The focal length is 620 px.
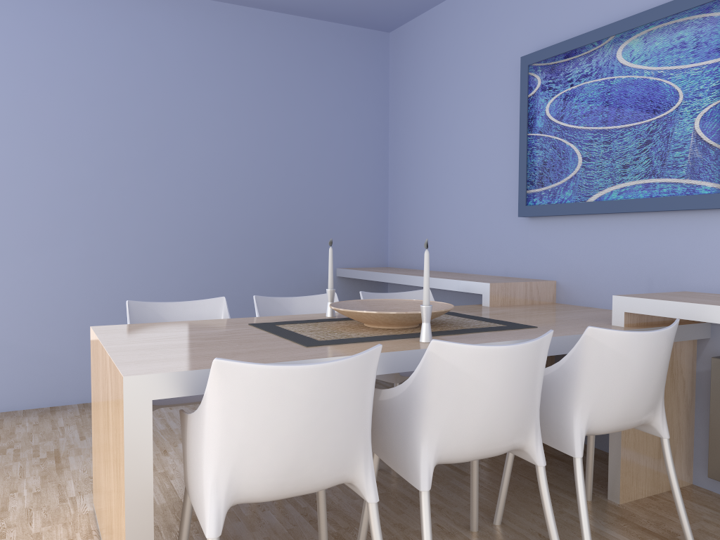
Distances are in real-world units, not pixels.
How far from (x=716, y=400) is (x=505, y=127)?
193 centimetres

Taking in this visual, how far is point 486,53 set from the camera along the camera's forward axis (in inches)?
153

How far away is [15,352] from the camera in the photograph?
3823 millimetres

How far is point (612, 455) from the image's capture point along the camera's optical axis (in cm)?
254

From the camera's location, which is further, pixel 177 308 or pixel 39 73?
pixel 39 73

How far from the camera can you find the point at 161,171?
417 centimetres

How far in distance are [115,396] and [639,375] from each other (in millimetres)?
1607

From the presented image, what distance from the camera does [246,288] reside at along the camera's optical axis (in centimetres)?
448

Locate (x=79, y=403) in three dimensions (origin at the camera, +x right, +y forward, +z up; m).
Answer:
(-1.80, 4.00, -0.86)

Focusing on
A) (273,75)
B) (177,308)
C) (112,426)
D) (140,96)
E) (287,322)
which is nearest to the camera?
(112,426)

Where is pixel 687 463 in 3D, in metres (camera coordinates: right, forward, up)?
(1.42, 2.70, -0.84)

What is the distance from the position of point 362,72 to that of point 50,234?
99.8 inches

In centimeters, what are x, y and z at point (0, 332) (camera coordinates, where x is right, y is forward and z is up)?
(-218, 378, -38)

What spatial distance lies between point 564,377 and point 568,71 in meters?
1.85

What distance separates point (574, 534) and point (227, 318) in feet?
5.54

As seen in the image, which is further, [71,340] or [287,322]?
[71,340]

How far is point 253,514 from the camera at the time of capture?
2406mm

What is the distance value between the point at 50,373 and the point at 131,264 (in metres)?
0.83

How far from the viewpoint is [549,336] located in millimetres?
1857

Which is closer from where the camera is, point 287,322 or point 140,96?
point 287,322

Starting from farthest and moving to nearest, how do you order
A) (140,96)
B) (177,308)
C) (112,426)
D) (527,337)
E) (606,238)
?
(140,96) → (606,238) → (177,308) → (527,337) → (112,426)

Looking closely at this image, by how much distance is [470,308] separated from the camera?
313 centimetres

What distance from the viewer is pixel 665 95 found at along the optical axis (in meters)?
2.73
